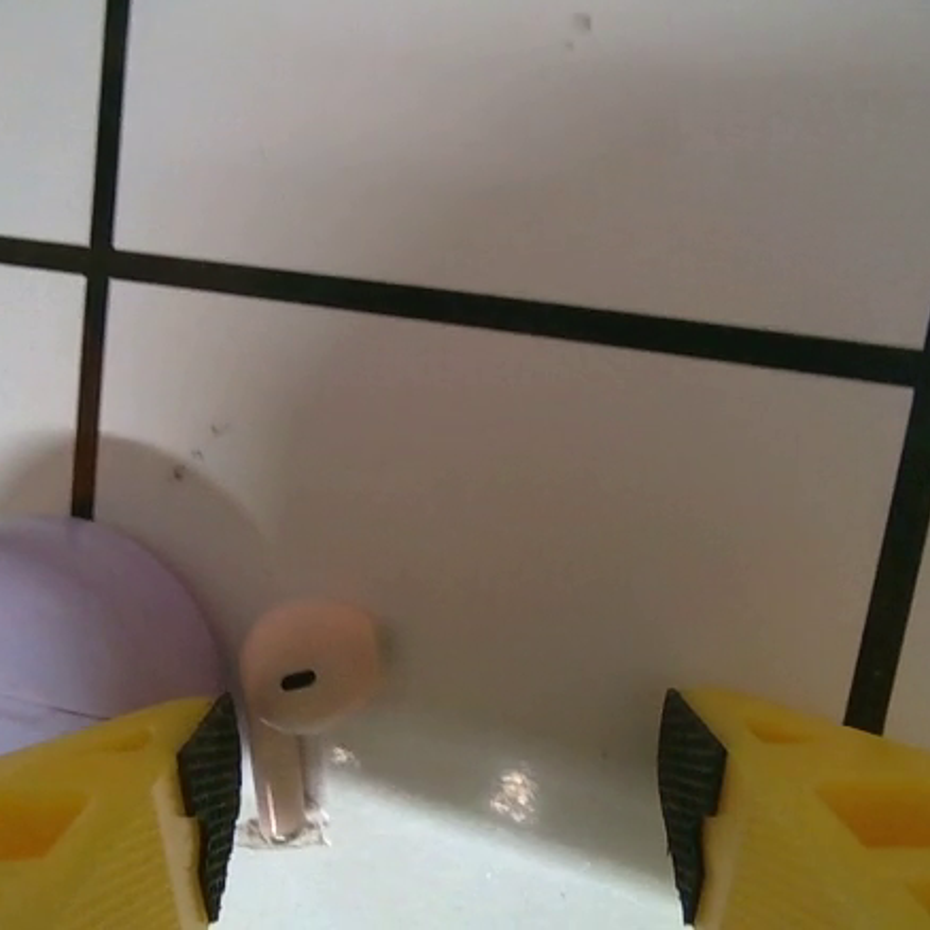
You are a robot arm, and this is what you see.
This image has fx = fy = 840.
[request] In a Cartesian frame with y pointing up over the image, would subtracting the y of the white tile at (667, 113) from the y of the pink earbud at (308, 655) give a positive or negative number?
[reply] negative
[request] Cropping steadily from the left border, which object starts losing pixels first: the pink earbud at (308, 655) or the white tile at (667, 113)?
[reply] the pink earbud
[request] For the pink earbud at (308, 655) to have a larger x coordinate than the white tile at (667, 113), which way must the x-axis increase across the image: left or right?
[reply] left
